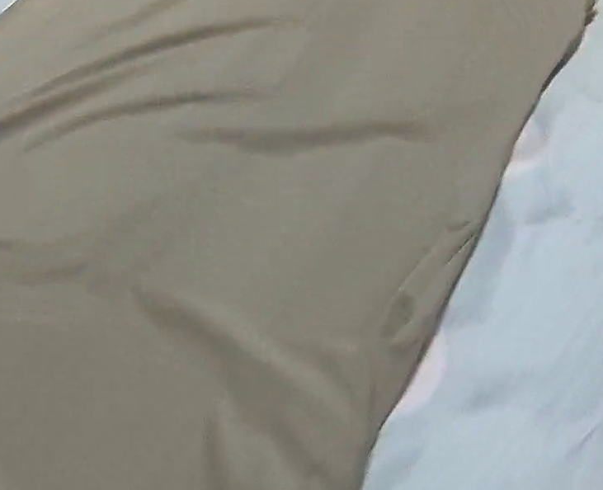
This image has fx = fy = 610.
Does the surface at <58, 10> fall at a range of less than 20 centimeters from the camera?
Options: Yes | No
No
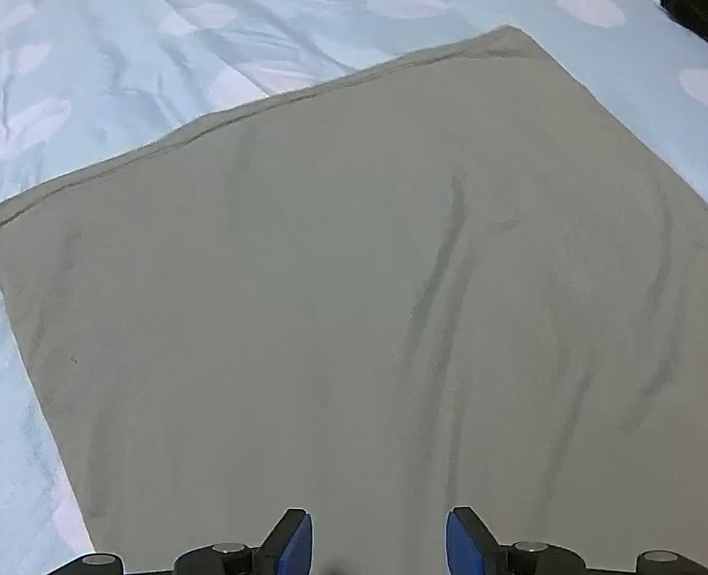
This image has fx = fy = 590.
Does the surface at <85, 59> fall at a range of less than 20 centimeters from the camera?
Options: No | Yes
No
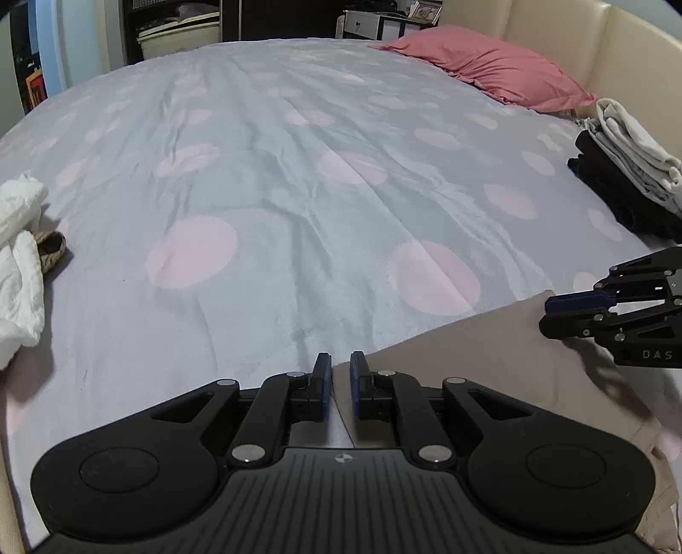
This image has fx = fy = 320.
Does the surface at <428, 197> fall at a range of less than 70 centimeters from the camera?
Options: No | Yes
Yes
